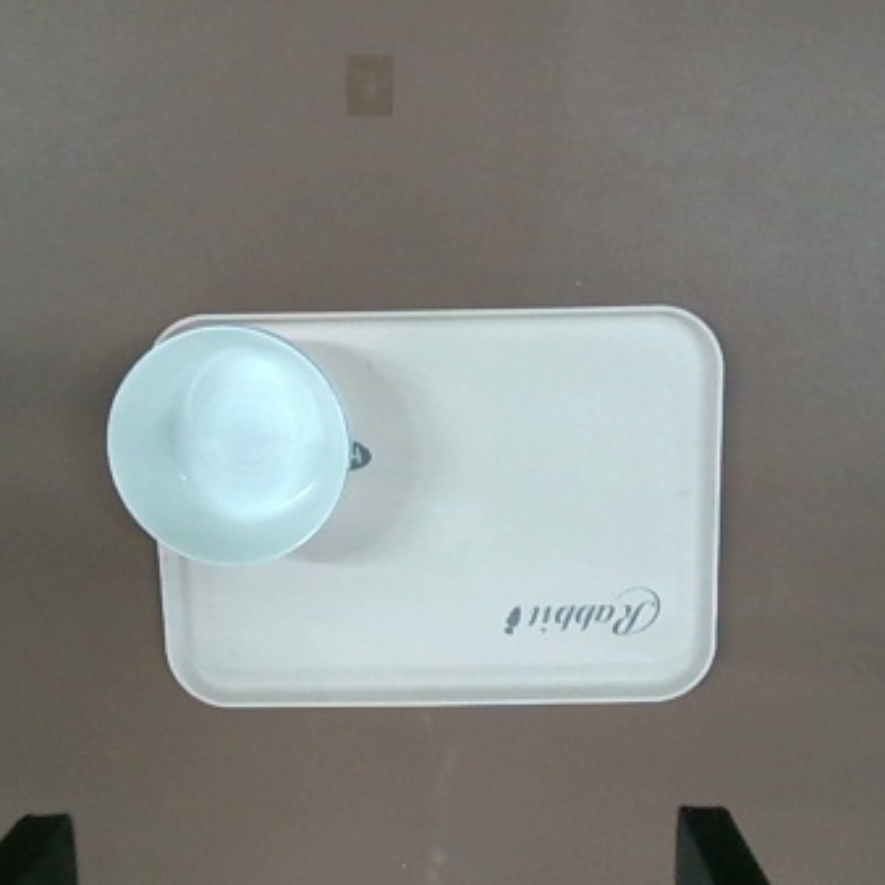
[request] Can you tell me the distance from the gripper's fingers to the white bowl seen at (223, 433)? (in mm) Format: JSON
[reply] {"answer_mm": 392}
